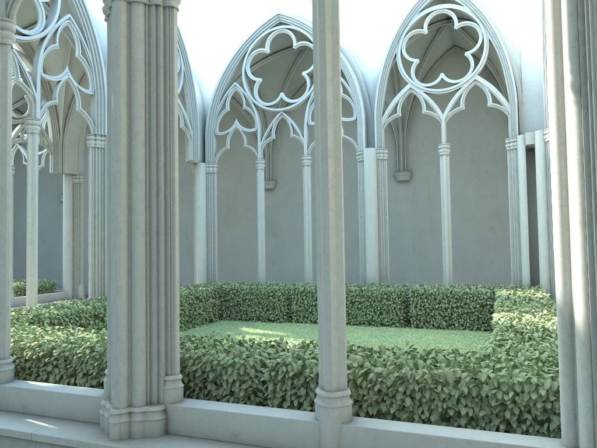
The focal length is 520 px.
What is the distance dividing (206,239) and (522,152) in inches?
312

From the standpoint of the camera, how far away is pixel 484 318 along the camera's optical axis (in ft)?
33.8

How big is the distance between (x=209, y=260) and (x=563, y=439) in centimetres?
1131

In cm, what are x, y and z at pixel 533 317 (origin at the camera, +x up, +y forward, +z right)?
(-116, 643, 292)

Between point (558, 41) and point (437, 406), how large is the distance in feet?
8.72

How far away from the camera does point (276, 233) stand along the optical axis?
697 inches

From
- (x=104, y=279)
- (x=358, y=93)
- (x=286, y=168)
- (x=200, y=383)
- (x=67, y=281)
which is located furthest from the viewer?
(x=286, y=168)

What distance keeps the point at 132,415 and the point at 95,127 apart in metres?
7.42

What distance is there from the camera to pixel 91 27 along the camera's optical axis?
32.7ft

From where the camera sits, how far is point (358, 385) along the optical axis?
157 inches

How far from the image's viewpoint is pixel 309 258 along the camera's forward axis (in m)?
12.8

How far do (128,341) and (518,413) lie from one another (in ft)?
9.58

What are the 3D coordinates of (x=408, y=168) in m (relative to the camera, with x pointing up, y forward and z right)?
(1.72, 16.10, 3.42)

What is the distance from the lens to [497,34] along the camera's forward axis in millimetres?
11211

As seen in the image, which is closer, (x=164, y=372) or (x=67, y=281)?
(x=164, y=372)

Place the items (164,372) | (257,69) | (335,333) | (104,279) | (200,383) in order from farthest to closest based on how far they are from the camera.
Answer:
(257,69)
(104,279)
(200,383)
(164,372)
(335,333)

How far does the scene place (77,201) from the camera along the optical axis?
50.8 feet

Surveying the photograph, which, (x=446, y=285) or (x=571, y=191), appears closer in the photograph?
(x=571, y=191)

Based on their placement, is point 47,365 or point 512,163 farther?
point 512,163

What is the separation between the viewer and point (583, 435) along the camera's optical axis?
300 cm

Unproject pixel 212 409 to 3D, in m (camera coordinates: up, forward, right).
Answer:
(-1.42, 3.96, -0.66)

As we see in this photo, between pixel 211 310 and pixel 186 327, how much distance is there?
1017mm

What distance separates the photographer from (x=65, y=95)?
48.5ft
